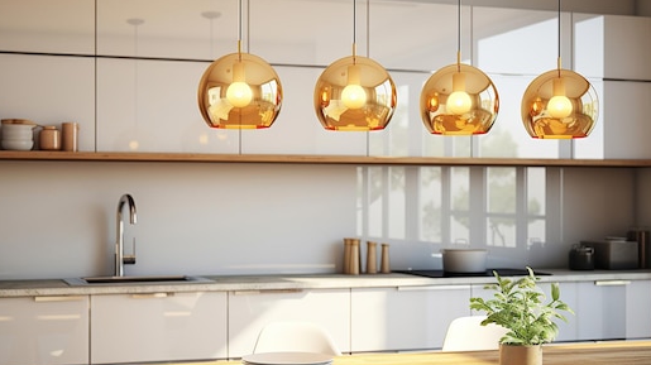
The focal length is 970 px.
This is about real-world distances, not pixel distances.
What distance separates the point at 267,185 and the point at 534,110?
93.3 inches

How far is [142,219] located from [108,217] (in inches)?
7.2

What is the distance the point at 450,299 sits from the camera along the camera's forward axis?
5.00 m

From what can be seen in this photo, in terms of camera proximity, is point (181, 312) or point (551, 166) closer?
point (181, 312)

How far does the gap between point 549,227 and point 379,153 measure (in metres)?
1.33

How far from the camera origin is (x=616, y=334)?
17.4ft

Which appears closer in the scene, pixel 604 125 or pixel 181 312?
pixel 181 312

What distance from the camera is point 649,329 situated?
537 cm

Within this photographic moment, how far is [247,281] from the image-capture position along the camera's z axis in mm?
4751

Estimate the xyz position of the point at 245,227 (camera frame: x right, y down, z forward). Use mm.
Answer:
(-431, 246, 5258)

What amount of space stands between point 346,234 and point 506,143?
39.9 inches

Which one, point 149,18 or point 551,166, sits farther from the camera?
point 551,166

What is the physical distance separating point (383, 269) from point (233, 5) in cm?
163

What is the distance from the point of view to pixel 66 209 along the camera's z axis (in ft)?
16.2

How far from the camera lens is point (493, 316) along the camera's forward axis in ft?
9.56

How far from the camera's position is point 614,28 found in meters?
5.63

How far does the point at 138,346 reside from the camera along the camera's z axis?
4.49 m

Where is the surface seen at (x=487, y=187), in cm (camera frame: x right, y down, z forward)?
(95, 3, 573)

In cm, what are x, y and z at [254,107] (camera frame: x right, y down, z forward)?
(-20, -22, 281)

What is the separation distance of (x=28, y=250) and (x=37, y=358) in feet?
2.36

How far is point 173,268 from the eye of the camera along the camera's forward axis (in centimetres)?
512
